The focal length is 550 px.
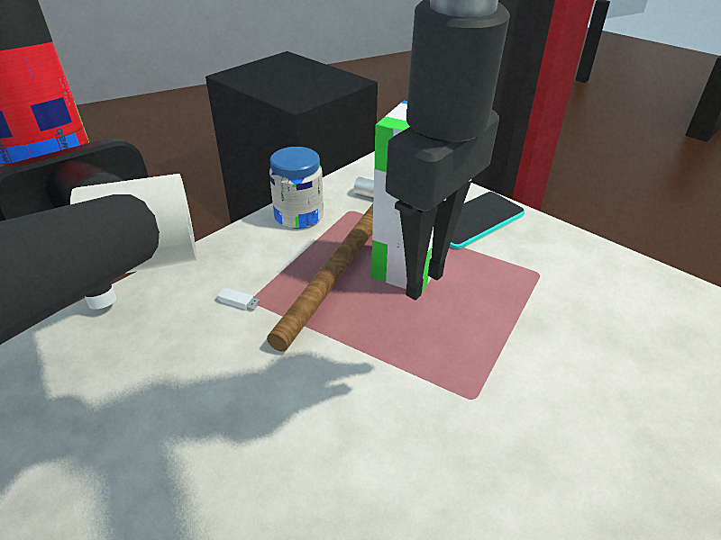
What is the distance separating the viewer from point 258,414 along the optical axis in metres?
0.517

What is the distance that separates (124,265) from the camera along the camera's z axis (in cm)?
31.1

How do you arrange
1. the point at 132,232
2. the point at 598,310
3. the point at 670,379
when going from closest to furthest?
the point at 132,232 < the point at 670,379 < the point at 598,310

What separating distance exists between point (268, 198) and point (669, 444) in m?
1.658

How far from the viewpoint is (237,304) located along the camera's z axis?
24.67 inches

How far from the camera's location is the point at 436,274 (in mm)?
484

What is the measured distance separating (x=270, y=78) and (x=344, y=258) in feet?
4.560

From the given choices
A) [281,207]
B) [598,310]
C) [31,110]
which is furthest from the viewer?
[281,207]

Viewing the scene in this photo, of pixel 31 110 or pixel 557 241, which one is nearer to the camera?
pixel 31 110

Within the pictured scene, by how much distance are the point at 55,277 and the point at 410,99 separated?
236mm

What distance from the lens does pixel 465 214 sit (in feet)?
2.521

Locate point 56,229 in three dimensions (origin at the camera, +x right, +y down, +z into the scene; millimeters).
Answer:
(-142, -19, 254)

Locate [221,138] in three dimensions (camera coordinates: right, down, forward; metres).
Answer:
(-0.512, -0.486, 2.006)

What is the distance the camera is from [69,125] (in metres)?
0.517

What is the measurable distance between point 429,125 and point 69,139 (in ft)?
1.186

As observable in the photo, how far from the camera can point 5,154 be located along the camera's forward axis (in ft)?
1.629

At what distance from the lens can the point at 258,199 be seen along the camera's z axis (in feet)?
6.656

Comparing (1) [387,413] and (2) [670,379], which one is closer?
(1) [387,413]

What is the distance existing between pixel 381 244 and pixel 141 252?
1.113ft

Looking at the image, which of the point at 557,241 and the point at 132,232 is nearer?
the point at 132,232

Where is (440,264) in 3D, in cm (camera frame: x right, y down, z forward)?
(7.0, -0.5, 47.6)

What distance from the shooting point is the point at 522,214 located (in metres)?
0.776

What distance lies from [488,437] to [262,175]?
157.9 centimetres
